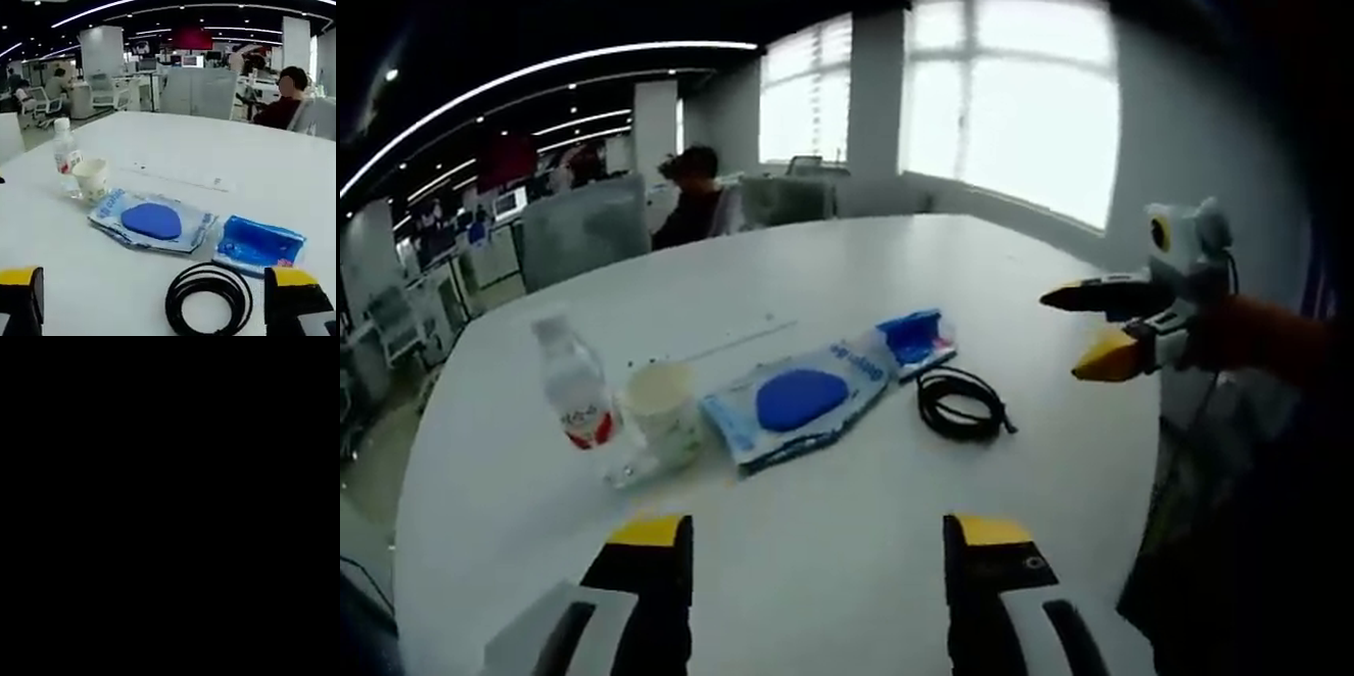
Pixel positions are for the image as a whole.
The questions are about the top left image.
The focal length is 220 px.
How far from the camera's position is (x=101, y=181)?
1.353 feet

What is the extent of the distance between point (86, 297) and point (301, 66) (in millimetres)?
6053

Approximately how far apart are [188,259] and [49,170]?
502mm

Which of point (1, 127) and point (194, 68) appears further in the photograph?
point (1, 127)

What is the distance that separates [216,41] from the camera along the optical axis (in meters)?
5.238

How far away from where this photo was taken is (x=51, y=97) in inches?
149.03

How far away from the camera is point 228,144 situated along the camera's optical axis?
750 millimetres

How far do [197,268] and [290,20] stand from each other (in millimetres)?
6195

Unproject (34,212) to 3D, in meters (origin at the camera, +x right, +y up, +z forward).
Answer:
(-0.298, -0.098, 0.413)

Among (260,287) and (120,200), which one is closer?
(260,287)

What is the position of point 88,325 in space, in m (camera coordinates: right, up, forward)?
(-0.097, -0.201, 0.209)

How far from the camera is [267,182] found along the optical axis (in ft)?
1.709

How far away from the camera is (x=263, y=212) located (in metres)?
0.415

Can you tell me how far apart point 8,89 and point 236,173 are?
19.146 feet

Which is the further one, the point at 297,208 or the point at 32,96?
the point at 32,96

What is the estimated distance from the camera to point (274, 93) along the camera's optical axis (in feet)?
8.952

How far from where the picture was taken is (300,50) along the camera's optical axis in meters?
4.157
